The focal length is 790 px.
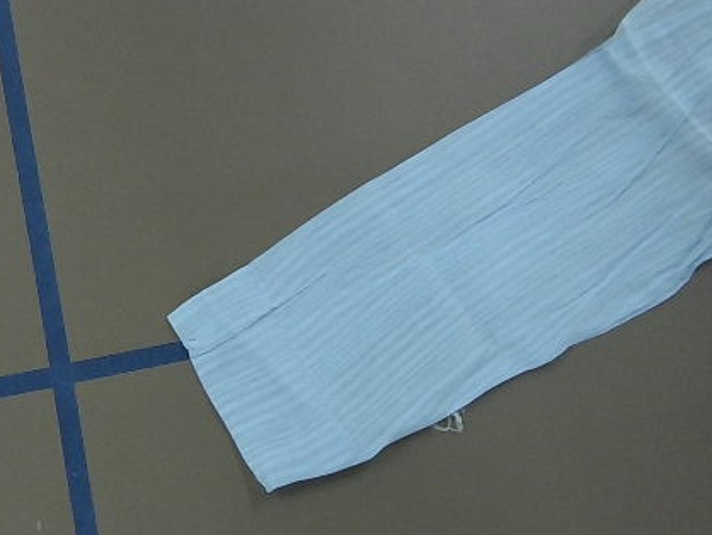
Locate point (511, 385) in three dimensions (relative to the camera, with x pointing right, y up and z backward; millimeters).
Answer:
(79, -61, -414)

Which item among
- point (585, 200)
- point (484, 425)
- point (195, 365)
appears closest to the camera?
point (195, 365)

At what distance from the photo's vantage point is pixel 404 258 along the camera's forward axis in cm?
41.2

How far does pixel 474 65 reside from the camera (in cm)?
44.1

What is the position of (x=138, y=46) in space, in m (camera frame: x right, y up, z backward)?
(-0.113, 0.115, -0.404)

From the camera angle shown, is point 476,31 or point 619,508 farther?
point 476,31

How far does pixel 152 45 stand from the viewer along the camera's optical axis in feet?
1.332

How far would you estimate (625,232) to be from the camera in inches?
17.32

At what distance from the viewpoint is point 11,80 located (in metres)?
0.388

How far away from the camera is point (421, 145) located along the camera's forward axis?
0.427m

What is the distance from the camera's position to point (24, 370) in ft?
1.201

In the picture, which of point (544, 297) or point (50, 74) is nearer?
point (50, 74)

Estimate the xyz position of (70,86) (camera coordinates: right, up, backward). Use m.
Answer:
(-0.145, 0.093, -0.393)

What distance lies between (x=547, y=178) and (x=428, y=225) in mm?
72

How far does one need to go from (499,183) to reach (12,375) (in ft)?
0.873

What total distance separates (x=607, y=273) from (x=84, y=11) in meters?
0.307

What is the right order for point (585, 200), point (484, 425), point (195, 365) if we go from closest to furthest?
point (195, 365) < point (484, 425) < point (585, 200)

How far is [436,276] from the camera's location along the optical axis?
1.358 feet

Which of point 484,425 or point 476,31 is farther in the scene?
point 476,31

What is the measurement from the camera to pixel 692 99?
46.1 cm

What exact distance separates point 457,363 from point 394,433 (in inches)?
1.90

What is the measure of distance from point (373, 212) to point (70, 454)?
19.2 cm

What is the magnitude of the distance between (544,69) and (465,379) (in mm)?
177
